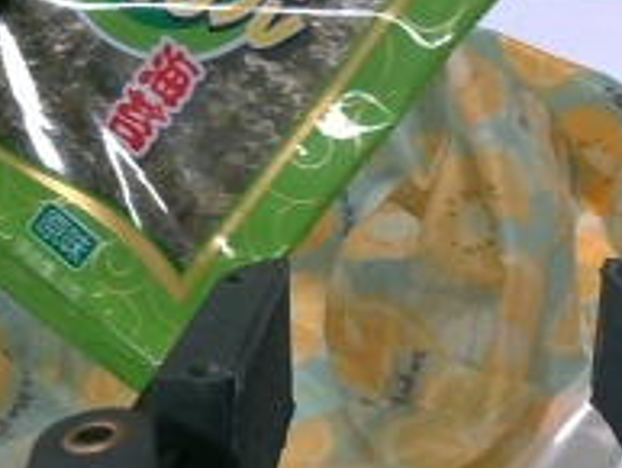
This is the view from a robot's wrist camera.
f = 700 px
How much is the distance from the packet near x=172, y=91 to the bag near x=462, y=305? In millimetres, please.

104 millimetres

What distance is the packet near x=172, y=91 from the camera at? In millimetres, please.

139 millimetres

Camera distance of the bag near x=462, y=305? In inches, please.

7.9 inches

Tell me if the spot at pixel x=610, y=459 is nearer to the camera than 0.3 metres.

yes

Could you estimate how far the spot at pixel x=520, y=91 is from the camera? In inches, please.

9.0 inches

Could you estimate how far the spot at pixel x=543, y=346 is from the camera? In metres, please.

0.190 metres

